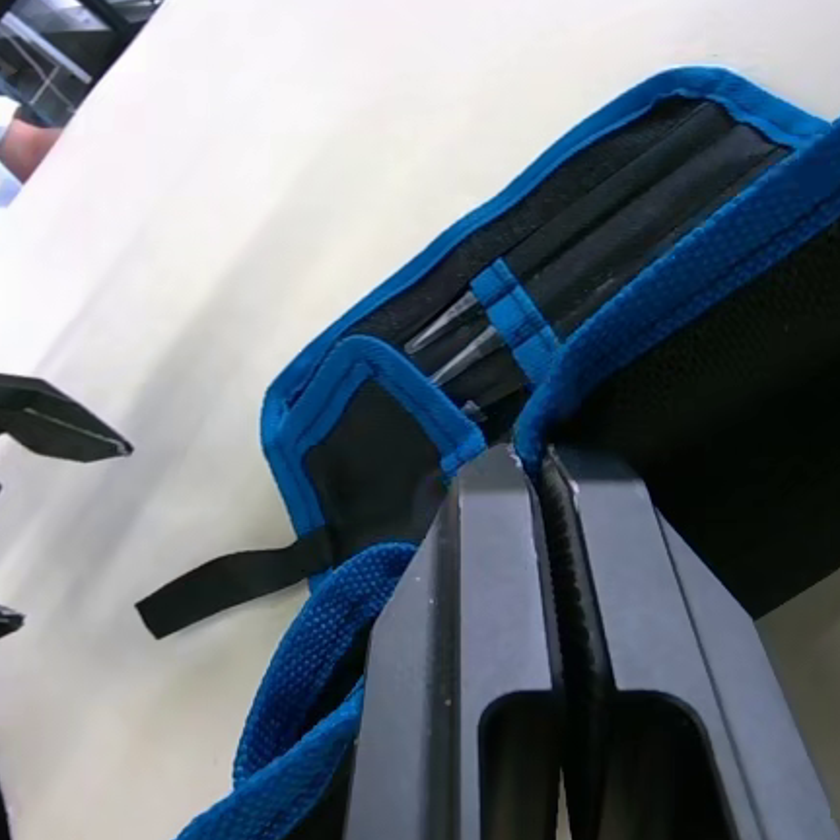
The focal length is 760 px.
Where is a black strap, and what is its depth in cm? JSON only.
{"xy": [226, 580], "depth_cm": 23.0}
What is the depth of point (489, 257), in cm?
21.0
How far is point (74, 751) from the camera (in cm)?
24.1
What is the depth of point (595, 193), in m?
0.20
